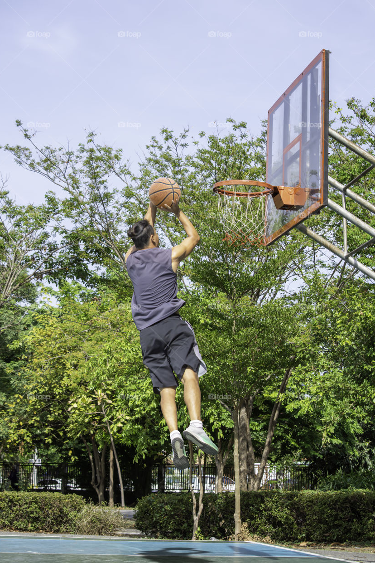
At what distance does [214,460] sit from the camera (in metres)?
26.7

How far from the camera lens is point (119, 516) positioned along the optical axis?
14.0 meters

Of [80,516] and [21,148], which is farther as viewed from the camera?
[21,148]

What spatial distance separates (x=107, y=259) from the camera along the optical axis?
22853 millimetres

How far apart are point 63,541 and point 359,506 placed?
8626mm

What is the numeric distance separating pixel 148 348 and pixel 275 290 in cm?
1329

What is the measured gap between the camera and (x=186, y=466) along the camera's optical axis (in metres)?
4.49

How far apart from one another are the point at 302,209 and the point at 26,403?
17930mm

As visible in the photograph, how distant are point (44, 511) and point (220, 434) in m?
6.65

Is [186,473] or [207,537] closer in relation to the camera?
[207,537]

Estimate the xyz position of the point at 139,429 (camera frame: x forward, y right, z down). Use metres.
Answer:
(18.90, -1.60, 4.96)

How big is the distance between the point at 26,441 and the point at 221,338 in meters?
13.8

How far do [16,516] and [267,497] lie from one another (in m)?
6.00

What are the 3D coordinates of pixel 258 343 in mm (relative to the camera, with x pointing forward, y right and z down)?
(12483, 1575, 1365)

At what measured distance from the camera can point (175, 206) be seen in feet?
17.1

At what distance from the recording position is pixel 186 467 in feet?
14.5

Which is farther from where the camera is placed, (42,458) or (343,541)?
(42,458)

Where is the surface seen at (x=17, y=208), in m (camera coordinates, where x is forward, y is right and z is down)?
(25.14, -7.57, -3.26)

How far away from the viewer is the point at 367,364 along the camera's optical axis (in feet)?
37.8

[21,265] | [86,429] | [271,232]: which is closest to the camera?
[271,232]

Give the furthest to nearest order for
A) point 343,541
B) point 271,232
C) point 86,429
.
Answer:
point 86,429 → point 343,541 → point 271,232

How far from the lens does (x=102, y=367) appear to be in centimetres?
1832

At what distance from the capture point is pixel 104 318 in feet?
70.0
